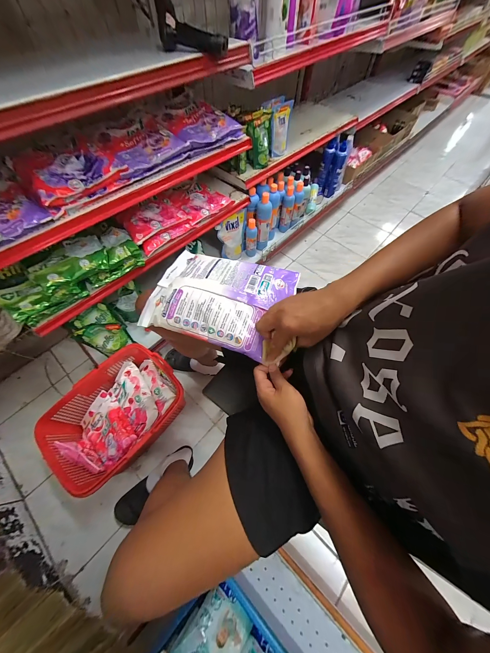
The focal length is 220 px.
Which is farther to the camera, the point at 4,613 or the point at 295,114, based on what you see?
the point at 295,114

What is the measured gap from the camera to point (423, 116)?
178.8 cm

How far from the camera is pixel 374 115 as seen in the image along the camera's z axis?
51.38 inches

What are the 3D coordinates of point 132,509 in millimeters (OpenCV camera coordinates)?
(-355, 576, 696)

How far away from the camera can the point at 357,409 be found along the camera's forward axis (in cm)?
25.2

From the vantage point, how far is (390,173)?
5.515 ft

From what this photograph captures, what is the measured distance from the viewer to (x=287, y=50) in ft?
2.22

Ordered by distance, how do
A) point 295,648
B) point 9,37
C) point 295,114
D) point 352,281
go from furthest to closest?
point 295,114 > point 9,37 > point 295,648 > point 352,281

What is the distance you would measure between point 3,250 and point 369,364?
736 millimetres

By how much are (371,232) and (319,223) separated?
1.103 feet

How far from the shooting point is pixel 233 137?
708 millimetres

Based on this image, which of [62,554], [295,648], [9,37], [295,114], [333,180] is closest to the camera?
[295,648]

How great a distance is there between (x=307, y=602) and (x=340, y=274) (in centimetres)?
122.3

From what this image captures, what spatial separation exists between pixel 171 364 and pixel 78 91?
31.49 inches

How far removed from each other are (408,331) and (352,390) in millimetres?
92

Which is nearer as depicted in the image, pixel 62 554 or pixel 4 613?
pixel 4 613

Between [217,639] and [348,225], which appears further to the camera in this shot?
[348,225]

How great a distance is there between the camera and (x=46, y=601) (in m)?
0.45

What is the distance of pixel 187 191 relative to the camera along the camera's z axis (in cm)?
84.7

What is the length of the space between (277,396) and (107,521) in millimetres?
804

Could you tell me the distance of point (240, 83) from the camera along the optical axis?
26.31 inches

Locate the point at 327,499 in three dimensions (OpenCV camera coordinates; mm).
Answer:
(103, 216, 276)

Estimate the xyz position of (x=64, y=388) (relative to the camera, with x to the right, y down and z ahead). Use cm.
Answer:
(-73.3, 25.0, 89.5)
